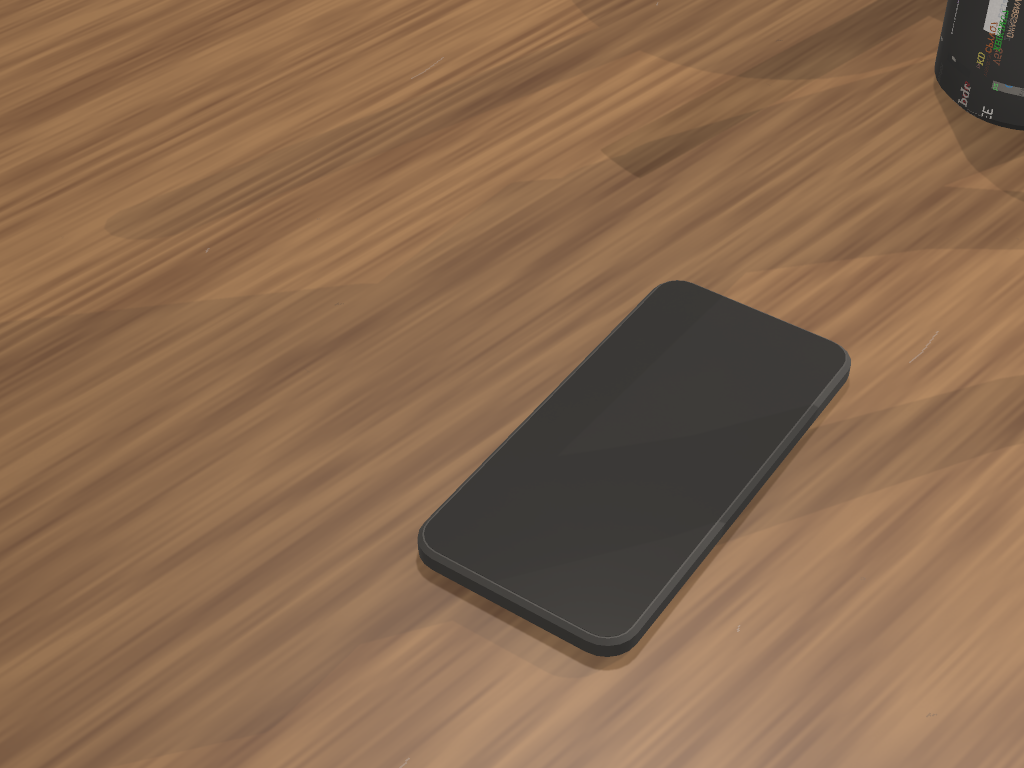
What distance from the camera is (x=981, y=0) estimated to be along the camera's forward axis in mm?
654

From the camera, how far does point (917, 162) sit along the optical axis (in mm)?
666

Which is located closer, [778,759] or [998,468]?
[778,759]

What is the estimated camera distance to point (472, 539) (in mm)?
508

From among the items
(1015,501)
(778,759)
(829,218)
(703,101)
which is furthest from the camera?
(703,101)

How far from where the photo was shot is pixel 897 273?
0.615 m

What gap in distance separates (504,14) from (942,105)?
0.194 meters

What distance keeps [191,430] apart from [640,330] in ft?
0.507

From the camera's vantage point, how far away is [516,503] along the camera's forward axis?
51.9cm

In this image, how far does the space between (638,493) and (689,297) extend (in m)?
0.097

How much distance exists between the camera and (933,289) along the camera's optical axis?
60.9 centimetres

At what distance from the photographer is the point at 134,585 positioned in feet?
1.657

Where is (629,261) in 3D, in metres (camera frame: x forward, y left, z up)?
(0.620, -0.043, 0.045)

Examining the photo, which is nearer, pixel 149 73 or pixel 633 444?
pixel 633 444

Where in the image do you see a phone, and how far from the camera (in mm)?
(634,466), 531 mm

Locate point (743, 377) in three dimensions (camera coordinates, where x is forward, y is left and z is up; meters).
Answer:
(0.562, -0.077, 0.002)

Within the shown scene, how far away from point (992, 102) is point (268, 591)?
0.358m

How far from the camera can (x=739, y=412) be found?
54.9 cm
